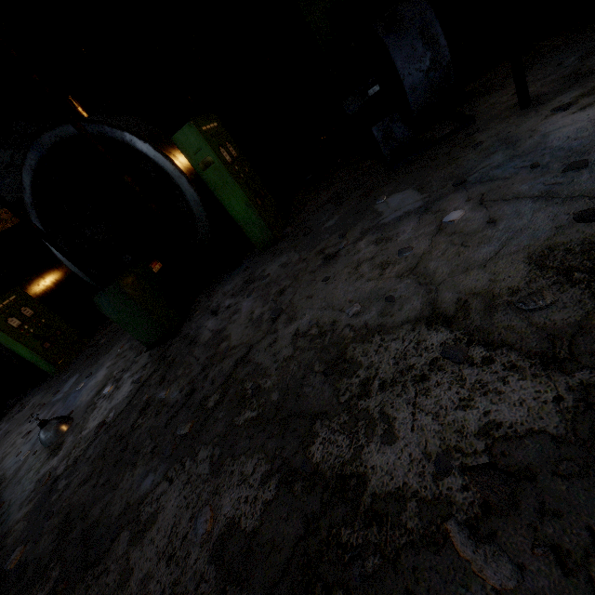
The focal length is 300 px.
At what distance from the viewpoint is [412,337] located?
2.25 metres

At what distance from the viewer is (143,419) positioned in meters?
3.72

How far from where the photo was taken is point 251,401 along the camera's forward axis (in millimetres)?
2787

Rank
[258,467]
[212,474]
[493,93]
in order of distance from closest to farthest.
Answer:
1. [258,467]
2. [212,474]
3. [493,93]

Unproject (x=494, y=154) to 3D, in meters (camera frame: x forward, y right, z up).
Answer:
(3.55, 2.34, 1.70)

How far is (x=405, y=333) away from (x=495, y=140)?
3.17m

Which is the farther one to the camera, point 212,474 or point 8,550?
point 8,550

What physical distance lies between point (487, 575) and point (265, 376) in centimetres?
210

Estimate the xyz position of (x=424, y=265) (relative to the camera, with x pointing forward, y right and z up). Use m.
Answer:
(2.79, 1.19, 0.30)

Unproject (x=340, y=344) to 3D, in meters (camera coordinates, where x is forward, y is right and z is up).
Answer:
(2.65, 0.39, -0.42)

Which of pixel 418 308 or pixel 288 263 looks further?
pixel 288 263

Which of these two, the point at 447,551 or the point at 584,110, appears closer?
the point at 447,551

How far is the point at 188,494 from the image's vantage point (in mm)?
2393

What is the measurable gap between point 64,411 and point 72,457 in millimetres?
2250

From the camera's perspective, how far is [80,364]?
7.94 meters

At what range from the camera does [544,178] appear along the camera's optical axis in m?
2.72

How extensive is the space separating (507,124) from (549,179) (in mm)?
1856

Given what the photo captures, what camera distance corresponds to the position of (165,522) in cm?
232

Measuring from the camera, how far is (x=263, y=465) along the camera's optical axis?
2.18m

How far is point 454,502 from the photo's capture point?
1.40 m

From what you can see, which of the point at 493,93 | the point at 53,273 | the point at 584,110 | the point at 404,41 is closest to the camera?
the point at 584,110

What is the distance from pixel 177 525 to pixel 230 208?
467cm

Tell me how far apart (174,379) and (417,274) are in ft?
11.0
